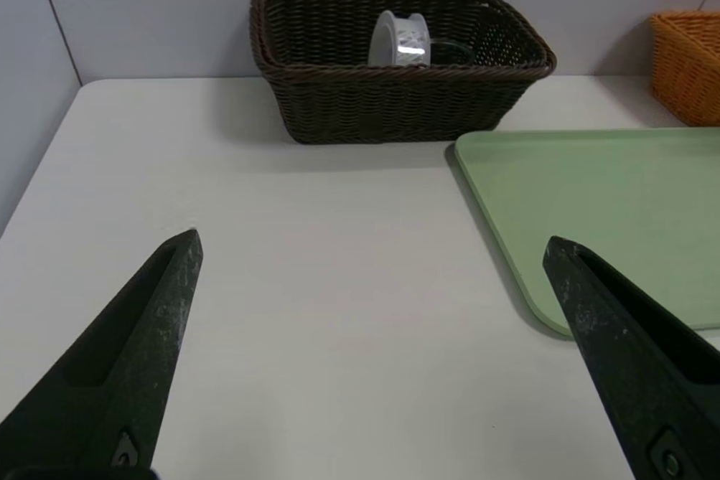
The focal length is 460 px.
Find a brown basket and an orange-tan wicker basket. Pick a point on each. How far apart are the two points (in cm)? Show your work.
Brown basket: at (351, 101), depth ~ 44.9 cm
Orange-tan wicker basket: at (714, 94), depth ~ 52.1 cm
Difference in the image plane ~ 41.8 cm
Depth difference = 52.1 - 44.9 = 7.2 cm
Straight-line distance = sqrt(difference in the image plane**2 + depth difference**2) = sqrt(41.8**2 + 7.2**2) = 42.4 cm
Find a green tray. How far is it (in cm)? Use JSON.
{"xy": [672, 198], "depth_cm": 46.1}
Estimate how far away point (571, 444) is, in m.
0.289
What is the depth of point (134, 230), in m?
0.403
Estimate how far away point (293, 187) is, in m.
0.452
